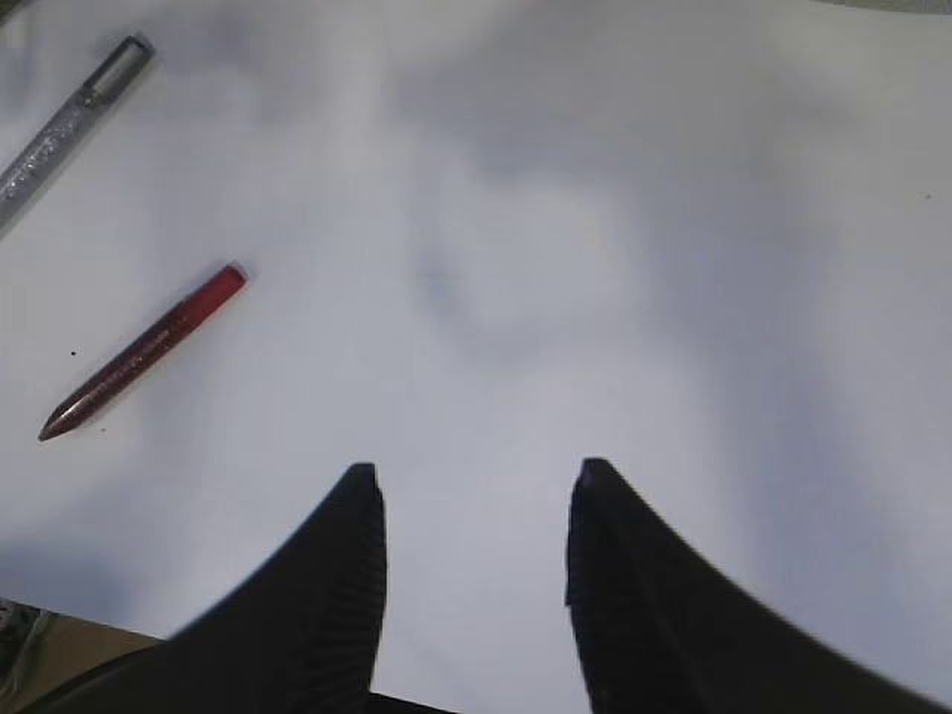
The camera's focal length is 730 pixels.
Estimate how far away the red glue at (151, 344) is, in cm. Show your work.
Physical size ~ 13.4 cm
Endpoints: (39, 439), (242, 269)
Apparent size = sqrt((242 - 39)**2 + (439 - 269)**2) = 265 px
Depth = focal length * physical size / apparent size = 730 * 13.4 / 265 = 36.9 cm
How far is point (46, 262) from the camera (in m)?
0.369
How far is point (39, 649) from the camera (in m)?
0.398
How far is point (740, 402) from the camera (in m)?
0.328
